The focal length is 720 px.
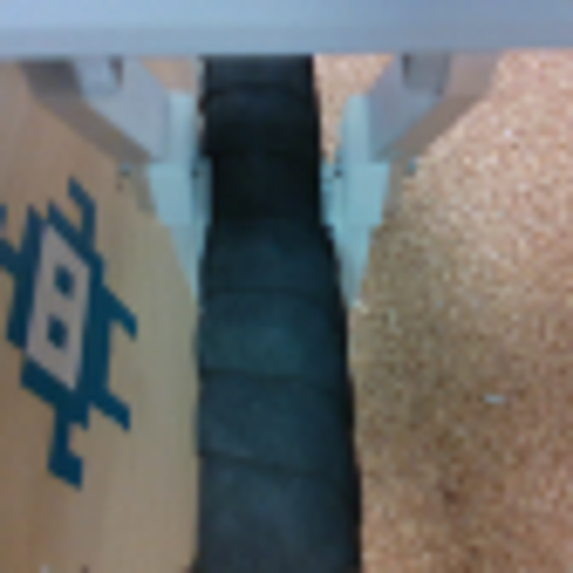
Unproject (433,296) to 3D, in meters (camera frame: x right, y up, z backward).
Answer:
(0.059, -0.004, -0.303)

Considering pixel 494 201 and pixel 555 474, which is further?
pixel 494 201

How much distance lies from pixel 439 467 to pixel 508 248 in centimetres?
9.9

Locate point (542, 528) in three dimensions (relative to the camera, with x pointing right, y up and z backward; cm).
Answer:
(8.5, -8.2, -24.7)

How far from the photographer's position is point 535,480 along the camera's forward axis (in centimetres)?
25.6

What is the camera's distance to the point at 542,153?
325 mm

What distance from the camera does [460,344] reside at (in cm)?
28.9

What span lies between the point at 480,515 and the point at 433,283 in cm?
9.8

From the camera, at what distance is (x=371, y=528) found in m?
0.26

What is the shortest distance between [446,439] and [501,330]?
5.0cm

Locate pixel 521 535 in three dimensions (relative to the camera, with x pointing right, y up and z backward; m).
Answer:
(0.078, -0.085, -0.248)

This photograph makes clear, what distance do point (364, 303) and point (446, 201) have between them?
0.06m

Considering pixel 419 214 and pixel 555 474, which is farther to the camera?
pixel 419 214

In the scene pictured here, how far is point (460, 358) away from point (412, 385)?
0.072 feet

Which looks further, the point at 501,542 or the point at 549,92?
the point at 549,92

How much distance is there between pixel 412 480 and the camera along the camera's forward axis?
26.7 cm

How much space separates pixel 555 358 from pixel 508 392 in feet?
0.07

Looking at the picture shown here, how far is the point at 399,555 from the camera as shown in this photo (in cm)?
25.6

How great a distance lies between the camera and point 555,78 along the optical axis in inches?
13.47

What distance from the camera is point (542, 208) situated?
0.31 m

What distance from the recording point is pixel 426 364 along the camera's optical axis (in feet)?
0.95
